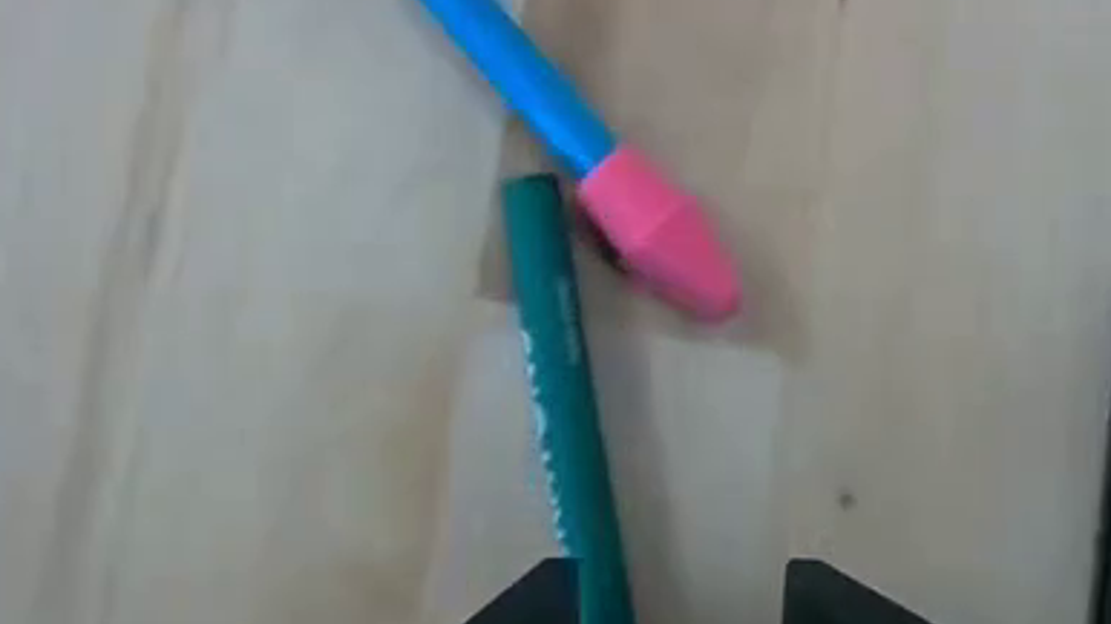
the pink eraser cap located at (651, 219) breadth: 1.2 centimetres
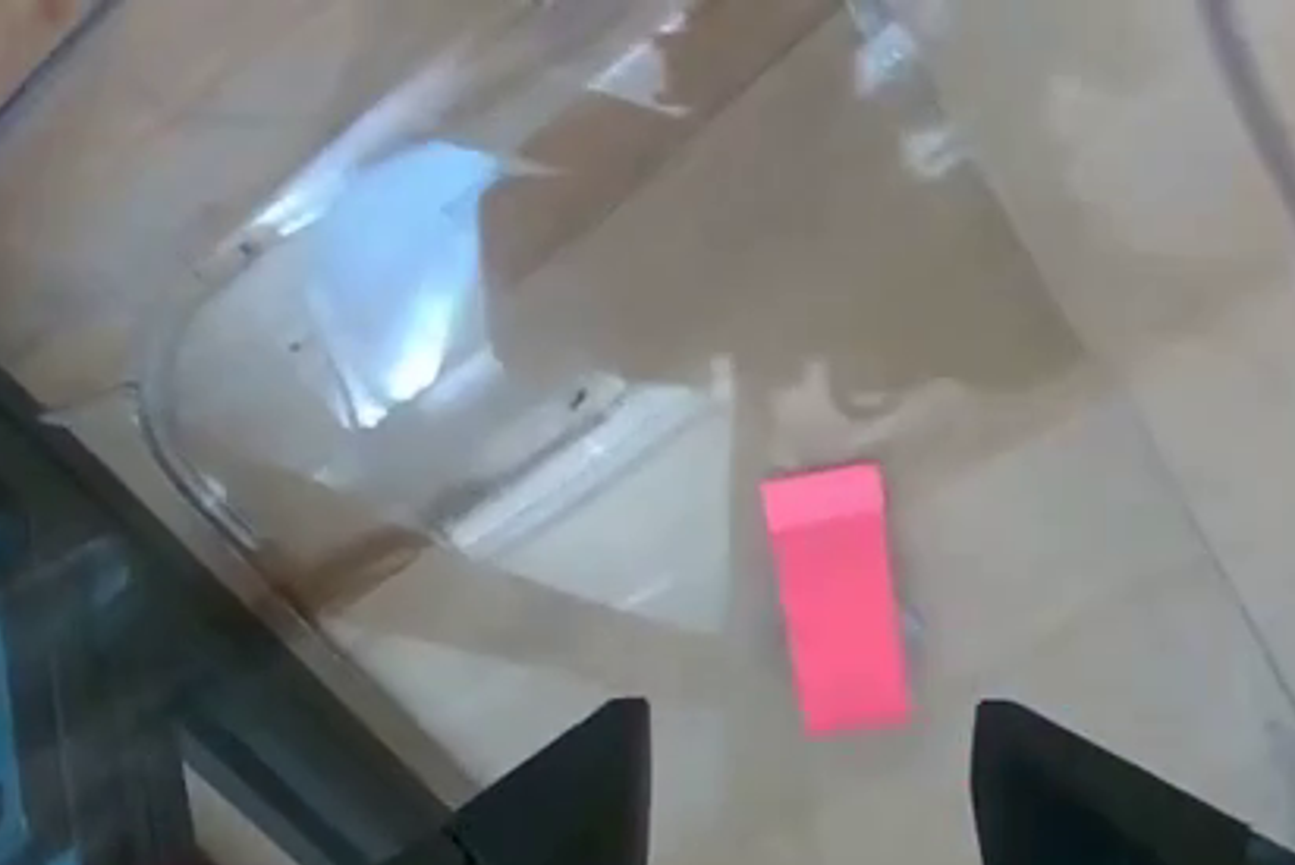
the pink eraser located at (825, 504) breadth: 2.2 centimetres
